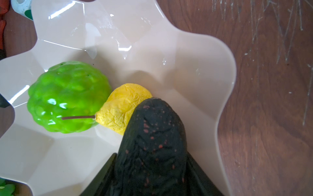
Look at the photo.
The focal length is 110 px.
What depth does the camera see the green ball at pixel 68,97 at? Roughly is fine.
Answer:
9 cm
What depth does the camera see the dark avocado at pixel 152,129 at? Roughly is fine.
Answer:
7 cm
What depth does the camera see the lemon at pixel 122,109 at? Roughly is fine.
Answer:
10 cm
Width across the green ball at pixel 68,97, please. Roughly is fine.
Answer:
6 cm
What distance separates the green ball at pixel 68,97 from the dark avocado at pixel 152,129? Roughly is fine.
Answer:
8 cm
